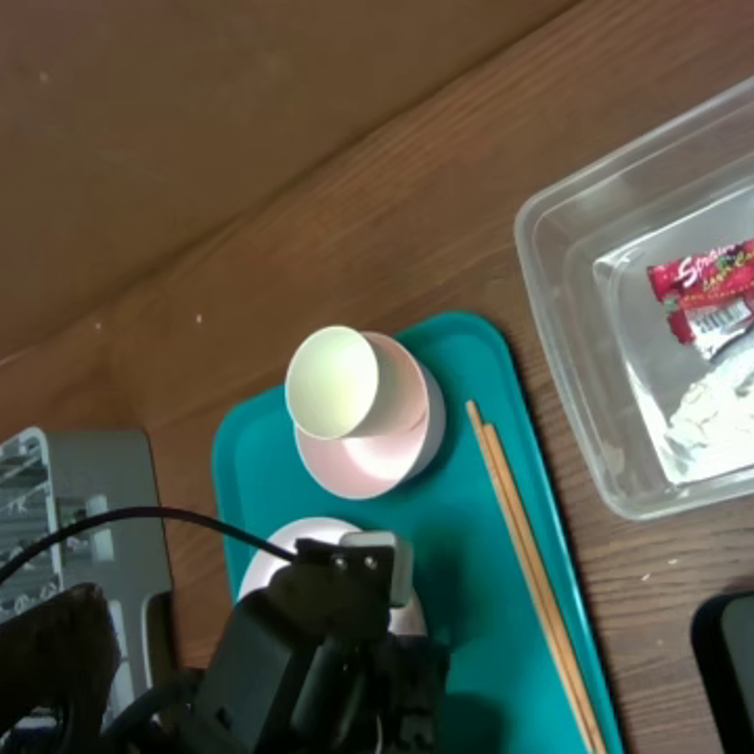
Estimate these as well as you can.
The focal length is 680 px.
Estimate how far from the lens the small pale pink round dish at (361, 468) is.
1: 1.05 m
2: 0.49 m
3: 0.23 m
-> 2
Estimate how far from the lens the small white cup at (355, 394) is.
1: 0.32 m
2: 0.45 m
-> 2
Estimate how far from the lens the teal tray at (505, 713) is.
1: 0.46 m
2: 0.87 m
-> 1
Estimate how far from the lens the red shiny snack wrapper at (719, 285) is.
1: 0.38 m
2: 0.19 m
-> 1
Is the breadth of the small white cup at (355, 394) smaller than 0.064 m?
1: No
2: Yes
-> 1
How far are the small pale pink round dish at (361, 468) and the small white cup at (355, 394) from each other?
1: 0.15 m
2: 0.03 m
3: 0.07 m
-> 3
